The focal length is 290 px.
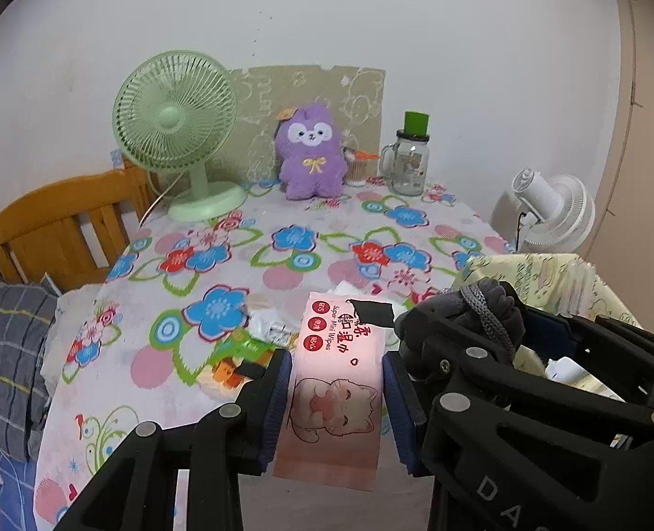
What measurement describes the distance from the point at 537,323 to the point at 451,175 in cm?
75.1

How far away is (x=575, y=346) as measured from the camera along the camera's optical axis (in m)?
0.082

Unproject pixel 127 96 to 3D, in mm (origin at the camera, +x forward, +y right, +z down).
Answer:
(311, -313, -273)

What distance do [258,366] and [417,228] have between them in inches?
14.51

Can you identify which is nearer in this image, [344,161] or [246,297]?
[246,297]

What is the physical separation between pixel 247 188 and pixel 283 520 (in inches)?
24.73

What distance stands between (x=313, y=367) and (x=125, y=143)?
0.487 metres

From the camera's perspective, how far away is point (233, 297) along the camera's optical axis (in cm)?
33.7

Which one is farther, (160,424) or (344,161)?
(344,161)

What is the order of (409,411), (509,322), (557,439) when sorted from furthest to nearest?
(509,322) → (409,411) → (557,439)

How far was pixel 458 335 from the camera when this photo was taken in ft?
0.298

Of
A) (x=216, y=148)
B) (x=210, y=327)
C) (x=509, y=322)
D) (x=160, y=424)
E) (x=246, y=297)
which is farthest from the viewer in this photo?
(x=216, y=148)

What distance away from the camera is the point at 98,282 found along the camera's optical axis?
662mm

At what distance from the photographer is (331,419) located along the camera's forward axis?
99 mm

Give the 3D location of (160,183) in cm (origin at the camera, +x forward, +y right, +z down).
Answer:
(61.7, -42.1, -21.3)

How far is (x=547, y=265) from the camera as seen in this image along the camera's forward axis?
256mm

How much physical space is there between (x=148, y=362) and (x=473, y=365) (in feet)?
1.008

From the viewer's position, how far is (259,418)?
0.236ft

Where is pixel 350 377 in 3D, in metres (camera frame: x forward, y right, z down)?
(0.110, 0.010, 0.046)

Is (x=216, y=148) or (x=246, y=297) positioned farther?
(x=216, y=148)

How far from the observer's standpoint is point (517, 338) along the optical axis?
0.321ft

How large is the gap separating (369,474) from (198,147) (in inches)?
19.06

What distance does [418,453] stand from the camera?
0.187 feet
